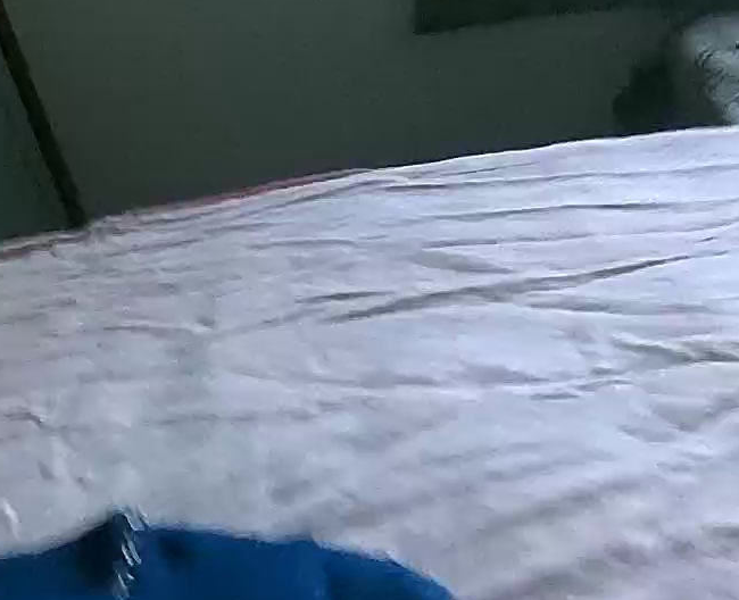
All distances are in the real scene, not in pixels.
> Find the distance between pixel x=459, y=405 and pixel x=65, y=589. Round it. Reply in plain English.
Looks like 16 cm.
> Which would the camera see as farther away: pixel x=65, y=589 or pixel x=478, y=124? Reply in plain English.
My answer is pixel x=478, y=124.
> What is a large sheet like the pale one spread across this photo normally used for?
It is normally used to cover a bed or mattress.
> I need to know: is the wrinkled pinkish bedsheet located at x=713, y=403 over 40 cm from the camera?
no
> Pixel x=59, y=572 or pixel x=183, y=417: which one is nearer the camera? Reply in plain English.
The closer one is pixel x=59, y=572.
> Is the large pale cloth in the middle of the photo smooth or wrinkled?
It is wrinkled, with many creases running across it.
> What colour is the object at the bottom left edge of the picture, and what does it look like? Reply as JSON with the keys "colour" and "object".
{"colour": "blue", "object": "fabric-like item with a small whitish strip on it"}
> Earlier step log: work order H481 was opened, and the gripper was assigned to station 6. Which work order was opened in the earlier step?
Work order H481
